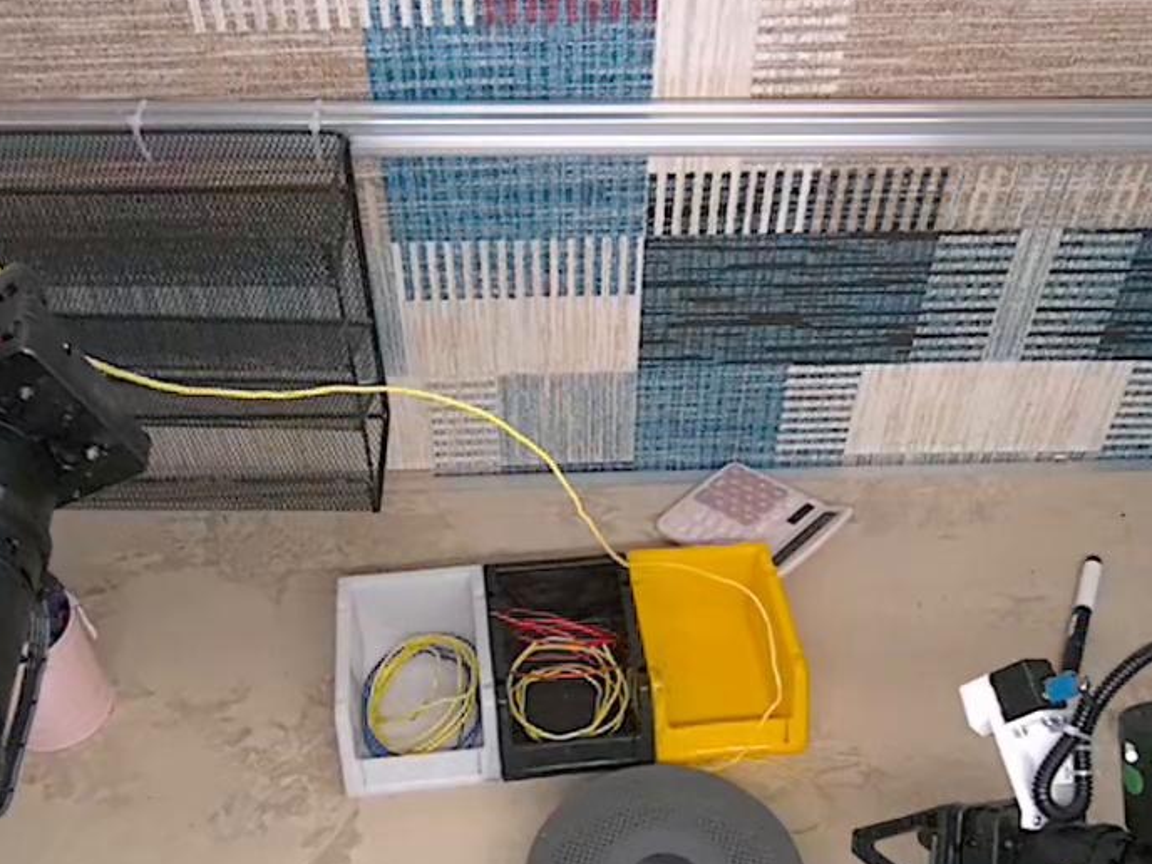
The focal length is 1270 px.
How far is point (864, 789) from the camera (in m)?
1.012
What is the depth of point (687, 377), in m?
1.206
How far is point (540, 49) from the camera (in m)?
0.950
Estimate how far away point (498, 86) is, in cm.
96.8
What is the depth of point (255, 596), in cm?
114.7
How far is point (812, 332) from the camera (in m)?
1.163
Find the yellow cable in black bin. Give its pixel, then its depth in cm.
(555, 657), 106.2 cm
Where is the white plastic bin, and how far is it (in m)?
(372, 610), 1.071 m
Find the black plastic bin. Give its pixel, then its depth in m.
(565, 637), 1.011 m
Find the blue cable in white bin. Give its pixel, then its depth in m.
(464, 652), 1.031 m
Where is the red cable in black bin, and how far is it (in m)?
(553, 627), 1.016 m
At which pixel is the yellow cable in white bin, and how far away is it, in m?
(437, 727), 1.014 m
